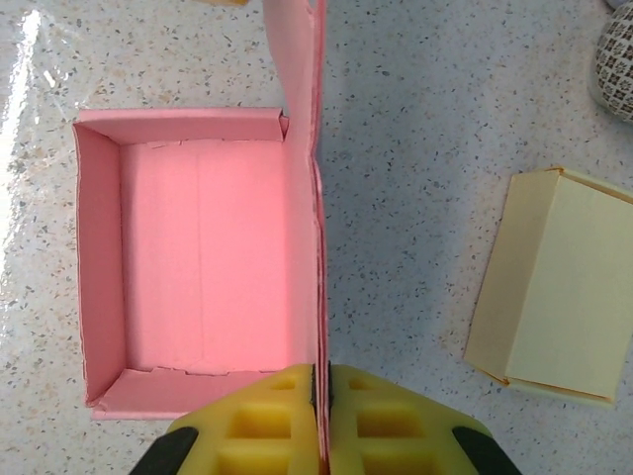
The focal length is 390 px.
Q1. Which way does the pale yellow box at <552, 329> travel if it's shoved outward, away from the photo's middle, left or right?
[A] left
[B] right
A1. B

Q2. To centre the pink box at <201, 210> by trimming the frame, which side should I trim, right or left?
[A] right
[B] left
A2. A

